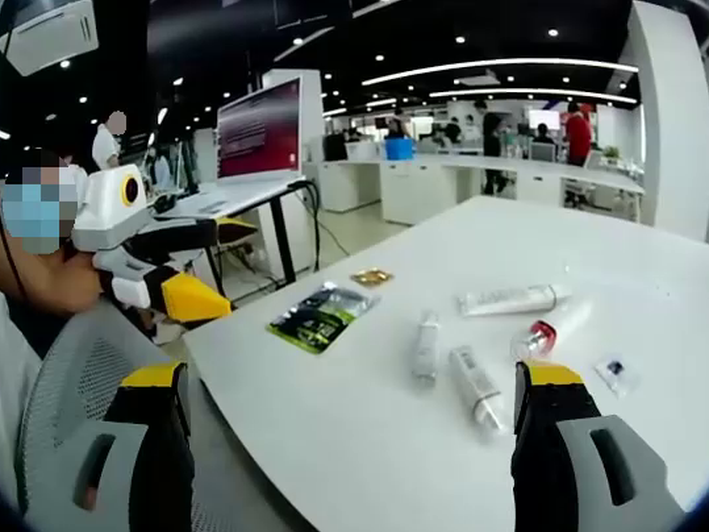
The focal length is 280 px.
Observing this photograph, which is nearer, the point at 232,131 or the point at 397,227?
the point at 232,131

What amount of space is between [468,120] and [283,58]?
141.83 inches

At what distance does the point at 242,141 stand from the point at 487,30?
13.647ft

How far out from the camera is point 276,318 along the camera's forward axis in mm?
433

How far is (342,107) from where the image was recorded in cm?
473.5

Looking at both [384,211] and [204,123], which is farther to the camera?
[204,123]

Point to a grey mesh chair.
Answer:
[66,395]

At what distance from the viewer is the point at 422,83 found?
4.577m

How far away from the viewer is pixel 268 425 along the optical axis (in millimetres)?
247

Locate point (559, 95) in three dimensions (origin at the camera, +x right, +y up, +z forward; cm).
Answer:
(435.8, 345.1, 379.8)

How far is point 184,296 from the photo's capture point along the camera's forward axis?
0.505 ft

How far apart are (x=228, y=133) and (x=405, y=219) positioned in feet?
8.446

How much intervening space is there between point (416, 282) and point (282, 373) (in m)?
0.285

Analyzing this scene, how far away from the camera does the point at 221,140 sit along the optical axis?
692mm

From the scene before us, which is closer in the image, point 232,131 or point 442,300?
point 442,300

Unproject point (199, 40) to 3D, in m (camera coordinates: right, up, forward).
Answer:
(-2.007, 2.850, 2.250)

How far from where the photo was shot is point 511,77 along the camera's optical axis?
4082 millimetres

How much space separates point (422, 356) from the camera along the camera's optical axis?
0.961ft
